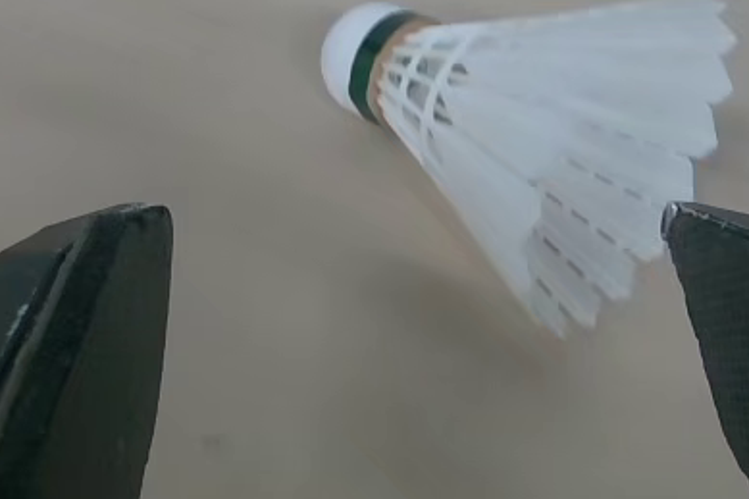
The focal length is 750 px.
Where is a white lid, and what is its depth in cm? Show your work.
Position in the image: (349, 31)
Opposite edges: (333, 95), (374, 1)
Apparent span = √((374 − 333)² + (95 − 1)²) = 103 px
Actual span ≈ 2.5 cm
Distance from the camera = focal length × actual span ÷ apparent span = 750 × 2.5 ÷ 103 = 18.2 cm
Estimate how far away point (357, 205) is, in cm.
17.0
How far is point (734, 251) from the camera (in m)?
0.086
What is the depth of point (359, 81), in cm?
17.3
